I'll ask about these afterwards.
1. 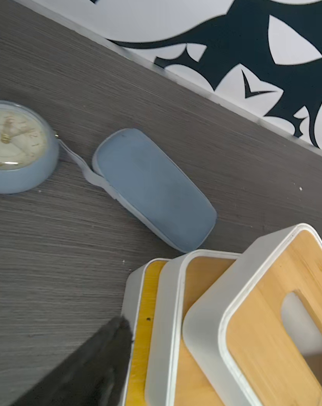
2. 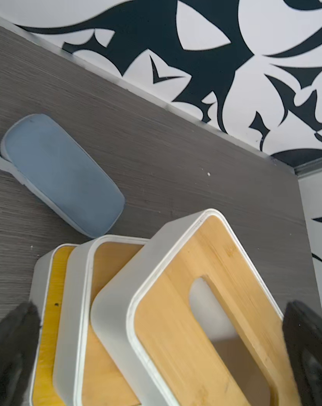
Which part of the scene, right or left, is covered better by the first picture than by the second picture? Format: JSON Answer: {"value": "left"}
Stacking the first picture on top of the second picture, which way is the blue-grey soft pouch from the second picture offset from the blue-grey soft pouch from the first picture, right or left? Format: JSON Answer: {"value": "left"}
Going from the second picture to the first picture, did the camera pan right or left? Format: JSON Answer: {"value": "left"}
